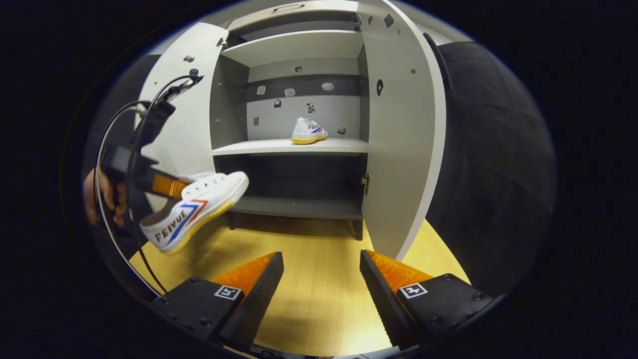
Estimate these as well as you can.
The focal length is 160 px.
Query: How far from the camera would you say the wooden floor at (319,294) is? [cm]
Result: 29.3
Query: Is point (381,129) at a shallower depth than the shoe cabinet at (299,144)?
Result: Yep.
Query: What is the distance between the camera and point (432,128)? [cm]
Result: 11.7
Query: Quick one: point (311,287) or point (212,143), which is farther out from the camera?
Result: point (212,143)
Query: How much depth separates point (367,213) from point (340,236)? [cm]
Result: 13.6
